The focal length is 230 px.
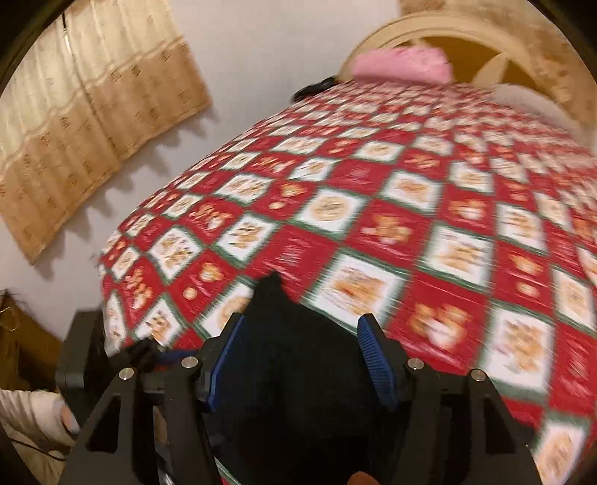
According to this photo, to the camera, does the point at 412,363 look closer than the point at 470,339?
Yes

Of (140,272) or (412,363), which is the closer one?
(412,363)

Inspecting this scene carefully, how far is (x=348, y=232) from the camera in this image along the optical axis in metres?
0.289

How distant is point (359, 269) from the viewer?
251mm

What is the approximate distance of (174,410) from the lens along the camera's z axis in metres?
0.047

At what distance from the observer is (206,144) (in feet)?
4.501

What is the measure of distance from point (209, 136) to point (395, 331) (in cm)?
165.6

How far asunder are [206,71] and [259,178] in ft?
4.549

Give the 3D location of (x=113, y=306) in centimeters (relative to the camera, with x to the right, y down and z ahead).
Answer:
(-35.5, 9.4, 32.1)

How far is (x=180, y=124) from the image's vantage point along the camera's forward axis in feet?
3.802

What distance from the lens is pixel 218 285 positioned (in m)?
0.287

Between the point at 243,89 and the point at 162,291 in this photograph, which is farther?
the point at 243,89

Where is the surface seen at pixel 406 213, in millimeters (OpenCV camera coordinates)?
(142, -59, 285)

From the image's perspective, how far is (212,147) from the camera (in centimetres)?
142.0

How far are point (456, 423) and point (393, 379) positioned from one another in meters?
0.029

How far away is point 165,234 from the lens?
41.2 centimetres

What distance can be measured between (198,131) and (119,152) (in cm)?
57.5

